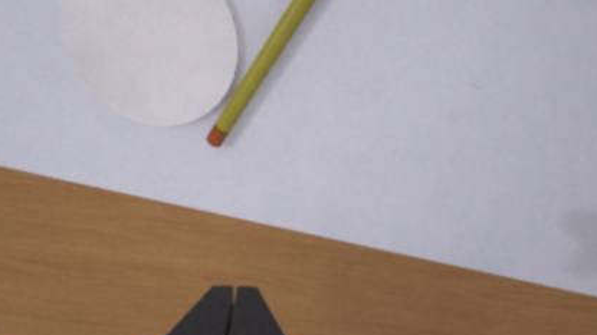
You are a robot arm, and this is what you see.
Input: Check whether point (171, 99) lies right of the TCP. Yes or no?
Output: no
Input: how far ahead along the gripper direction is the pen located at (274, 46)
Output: About 16 centimetres along the axis.
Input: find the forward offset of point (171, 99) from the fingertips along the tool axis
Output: 17 centimetres more.
